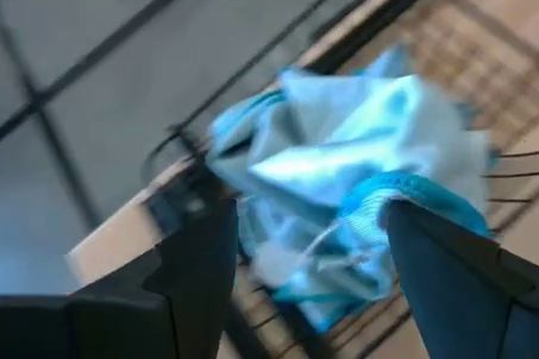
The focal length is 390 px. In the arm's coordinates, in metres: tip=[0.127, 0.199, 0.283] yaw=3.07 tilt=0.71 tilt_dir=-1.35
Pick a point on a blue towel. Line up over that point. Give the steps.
Blue towel: at (358, 169)
Spot straight below the gripper: (362, 261)
Error right in the picture: about 0.008 m
Error up in the picture: about 0.053 m
Picture right, in the arm's axes = (cos(yaw), sin(yaw)) = (cos(3.07), sin(3.07)) = (-0.997, 0.072)
Picture up, in the arm's axes = (-sin(yaw), cos(yaw)) = (-0.072, -0.997)
Move = error right * picture right + error up * picture up = 0.008 * (-0.997, 0.072) + 0.053 * (-0.072, -0.997) = (-0.012, -0.052) m
New position = tip + move = (0.127, 0.199) + (-0.012, -0.052) = (0.115, 0.147) m
Length of the move = sqrt((-0.012)^2 + (-0.052)^2) = 0.053 m
Lined up before the move (within 0.02 m)? 0.053 >= 0.02, so no
